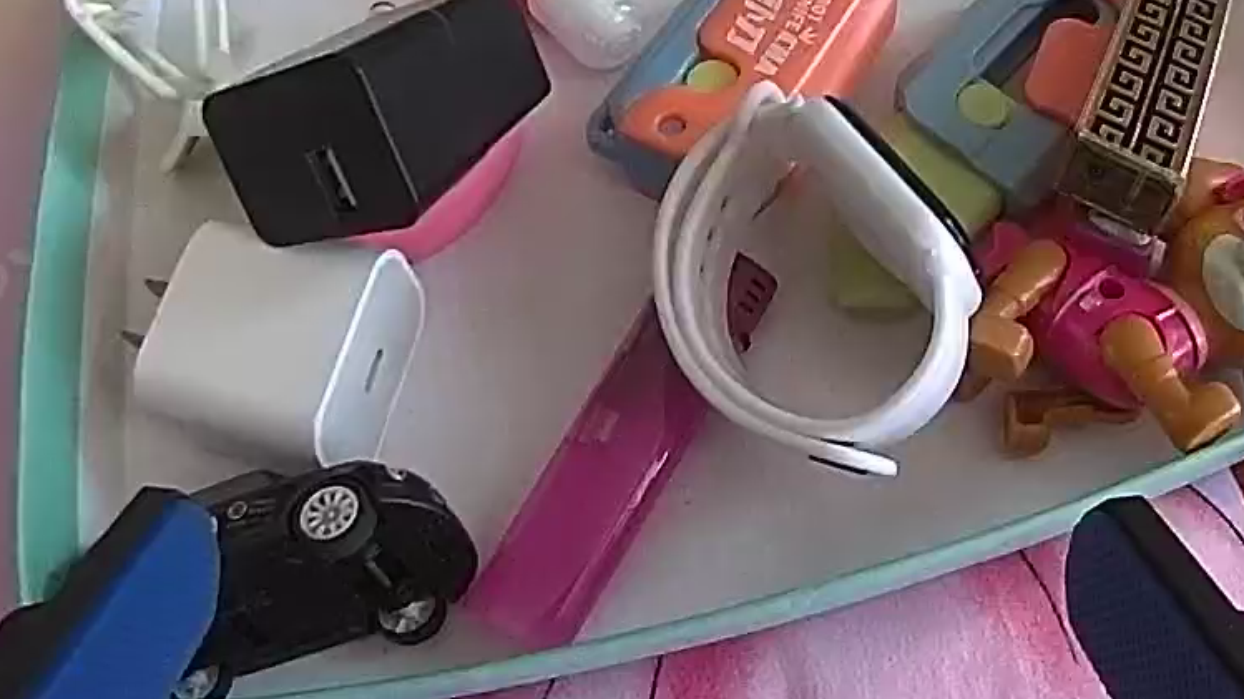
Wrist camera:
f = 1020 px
Can you tell how far the white smartwatch @ (748, 155) is from the camera? I'd say 17 cm.
What depth would a depth sensor at the camera report for the black charger block @ (342, 140)? Looks like 16 cm.
How far does the black charger block @ (342, 140) extend at its longest? About 6 cm.
How much distance separates the camera from the magenta pen-like stick @ (636, 424)? The magenta pen-like stick @ (636, 424) sits about 18 cm away.
How wide does the hand have to open to take the black charger block @ (342, 140)? I'd say 3 cm.
